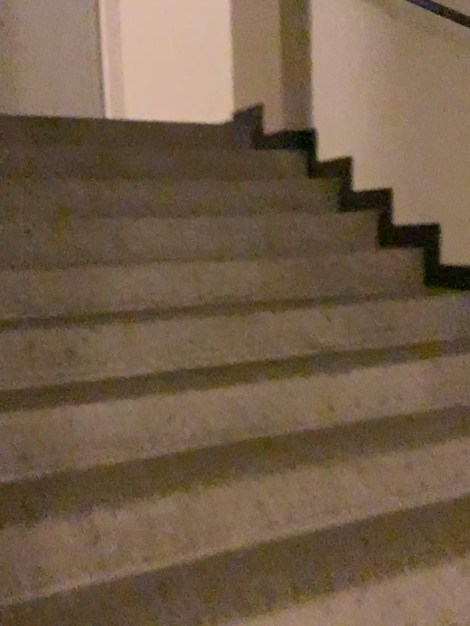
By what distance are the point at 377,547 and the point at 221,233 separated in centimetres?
157

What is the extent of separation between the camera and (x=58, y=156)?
10.8 feet

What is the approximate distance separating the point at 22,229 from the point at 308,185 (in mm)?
1423

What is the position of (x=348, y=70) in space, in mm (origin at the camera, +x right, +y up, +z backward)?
(518, 1111, -3535)

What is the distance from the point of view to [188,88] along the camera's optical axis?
4.81m

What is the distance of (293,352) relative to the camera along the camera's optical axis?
2409 millimetres

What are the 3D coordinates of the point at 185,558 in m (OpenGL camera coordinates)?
(-0.11, -0.53, -1.66)

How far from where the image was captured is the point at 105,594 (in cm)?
153

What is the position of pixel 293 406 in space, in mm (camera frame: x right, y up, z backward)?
(161, -256, -2110)

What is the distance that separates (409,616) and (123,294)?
1.37 meters

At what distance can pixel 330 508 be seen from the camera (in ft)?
6.06

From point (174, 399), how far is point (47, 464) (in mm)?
401

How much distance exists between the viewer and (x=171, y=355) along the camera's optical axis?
7.48 ft

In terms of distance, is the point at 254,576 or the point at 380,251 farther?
the point at 380,251

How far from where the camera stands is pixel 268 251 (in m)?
2.97

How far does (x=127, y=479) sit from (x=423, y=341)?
3.94ft

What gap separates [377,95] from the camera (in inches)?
132

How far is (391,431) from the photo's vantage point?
85.6 inches

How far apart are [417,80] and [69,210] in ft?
4.80
